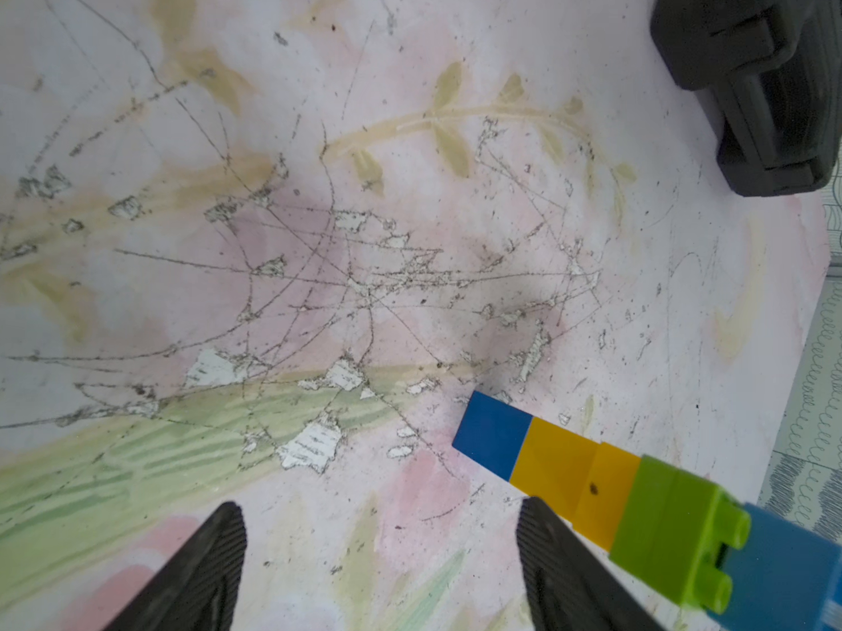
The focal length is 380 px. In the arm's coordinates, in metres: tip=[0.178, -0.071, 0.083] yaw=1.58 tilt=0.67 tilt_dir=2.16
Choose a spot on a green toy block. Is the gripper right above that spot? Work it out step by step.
Green toy block: at (680, 520)
Where the gripper would land: (282, 419)
Error right in the picture ~ 0.074 m
Error up in the picture ~ -0.006 m
Picture right, in the arm's axes = (cos(yaw), sin(yaw)) = (cos(1.58), sin(1.58)) = (-0.009, 1.000)
Picture up, in the arm's axes = (-sin(yaw), cos(yaw)) = (-1.000, -0.009)
Move = error right * picture right + error up * picture up = 0.074 * (-0.009, 1.000) + (-0.006) * (-1.000, -0.009) = (0.005, 0.074) m
Target = tip + move = (0.178, -0.071) + (0.005, 0.074) = (0.183, 0.003) m
Distance to move = sqrt(0.005**2 + 0.074**2) = 0.074 m
Lined up (within 0.02 m)? 0.074 >= 0.02, so no
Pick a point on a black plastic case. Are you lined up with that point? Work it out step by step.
Black plastic case: at (760, 37)
Where the gripper would land: (282, 419)
Error right in the picture ~ 0.289 m
Error up in the picture ~ 0.187 m
Picture right, in the arm's axes = (cos(yaw), sin(yaw)) = (cos(1.58), sin(1.58)) = (-0.009, 1.000)
Picture up, in the arm's axes = (-sin(yaw), cos(yaw)) = (-1.000, -0.009)
Move = error right * picture right + error up * picture up = 0.289 * (-0.009, 1.000) + 0.187 * (-1.000, -0.009) = (-0.190, 0.287) m
Target = tip + move = (0.178, -0.071) + (-0.190, 0.287) = (-0.012, 0.216) m
Distance to move = sqrt((-0.190)**2 + 0.287**2) = 0.344 m
Lined up (within 0.02 m)? 0.344 >= 0.02, so no
